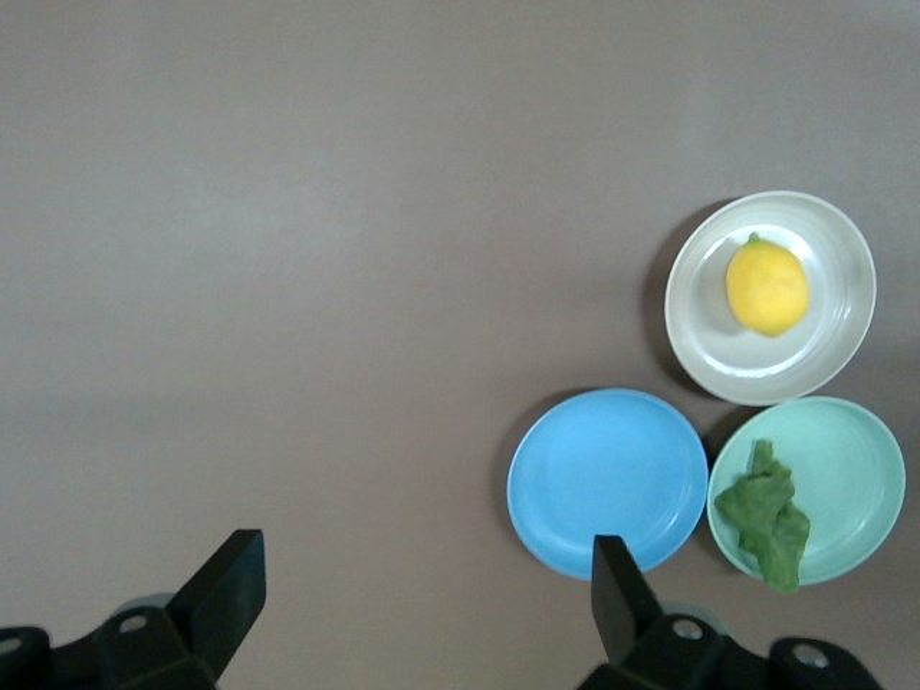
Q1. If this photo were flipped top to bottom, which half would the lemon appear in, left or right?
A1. Right

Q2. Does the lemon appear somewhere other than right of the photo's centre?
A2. No

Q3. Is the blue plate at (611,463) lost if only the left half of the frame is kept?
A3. Yes

